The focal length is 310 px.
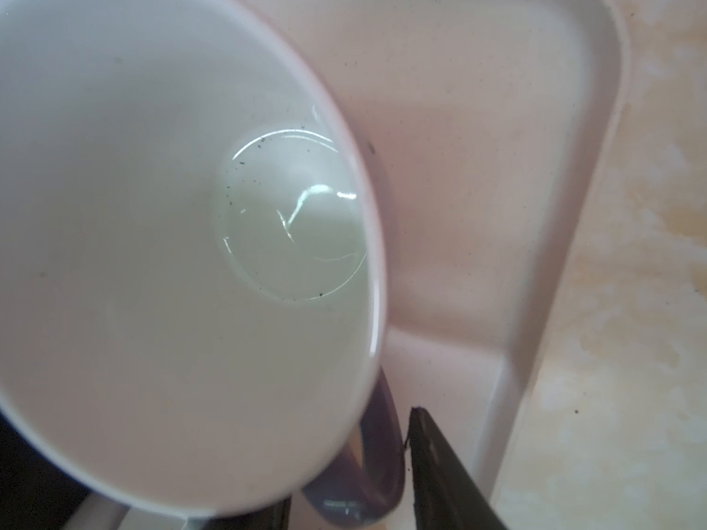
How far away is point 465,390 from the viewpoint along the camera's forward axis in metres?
0.139

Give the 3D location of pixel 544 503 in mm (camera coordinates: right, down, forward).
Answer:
(86, 100, 148)

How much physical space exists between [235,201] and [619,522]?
212mm

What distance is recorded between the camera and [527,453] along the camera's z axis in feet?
0.470

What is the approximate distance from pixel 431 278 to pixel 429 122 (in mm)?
57

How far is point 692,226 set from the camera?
11.5 centimetres

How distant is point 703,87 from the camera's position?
0.105m

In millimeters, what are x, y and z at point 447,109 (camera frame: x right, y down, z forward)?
(35, -54, 115)

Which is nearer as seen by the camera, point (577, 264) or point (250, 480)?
point (250, 480)

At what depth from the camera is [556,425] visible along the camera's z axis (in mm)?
139

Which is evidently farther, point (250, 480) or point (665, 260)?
point (665, 260)

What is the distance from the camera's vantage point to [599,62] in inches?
4.14

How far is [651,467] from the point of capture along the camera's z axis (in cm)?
13.7

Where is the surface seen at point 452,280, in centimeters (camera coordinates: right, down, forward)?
(4.0, 0.6, 12.9)

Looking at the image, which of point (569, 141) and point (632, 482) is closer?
point (569, 141)

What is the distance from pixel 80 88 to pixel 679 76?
173 millimetres

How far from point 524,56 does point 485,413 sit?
0.132 meters

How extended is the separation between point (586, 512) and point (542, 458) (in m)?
0.031

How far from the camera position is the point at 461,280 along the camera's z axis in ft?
0.422

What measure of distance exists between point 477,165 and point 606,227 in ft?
0.171

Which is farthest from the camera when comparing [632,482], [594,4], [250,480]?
[632,482]

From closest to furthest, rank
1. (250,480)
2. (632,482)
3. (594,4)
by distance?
(250,480) < (594,4) < (632,482)

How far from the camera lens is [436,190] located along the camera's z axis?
0.122 m
